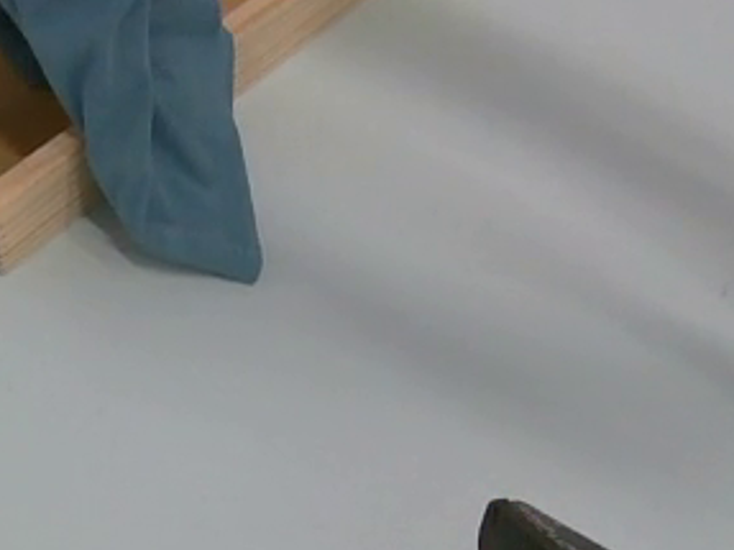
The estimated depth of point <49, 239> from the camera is 21.7 inches.
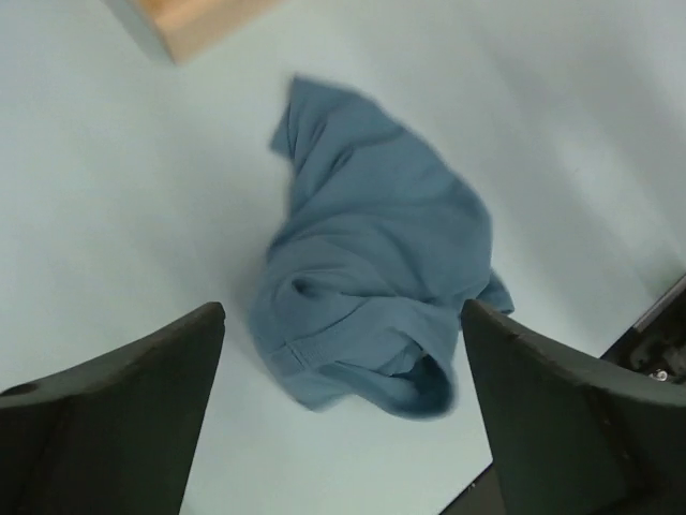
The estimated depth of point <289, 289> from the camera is 13.0 inches.
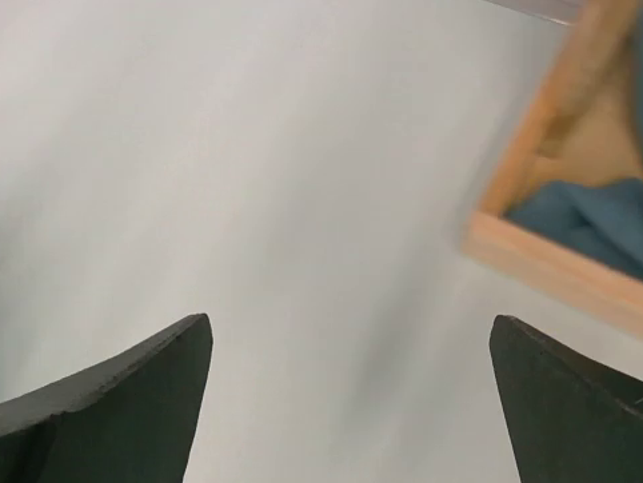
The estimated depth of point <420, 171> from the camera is 15.7 inches.
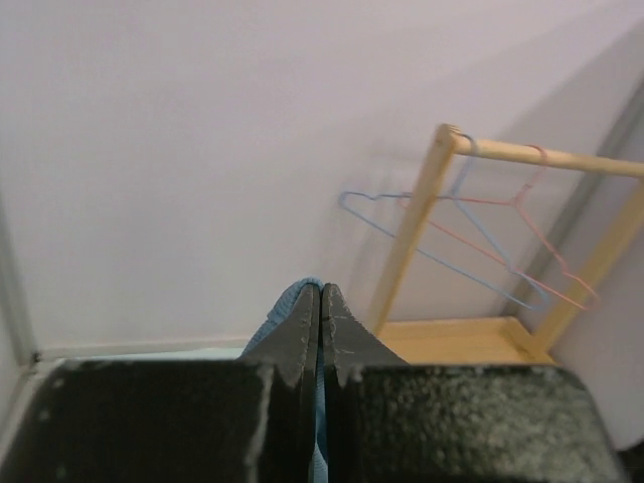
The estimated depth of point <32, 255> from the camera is 26.4 inches.
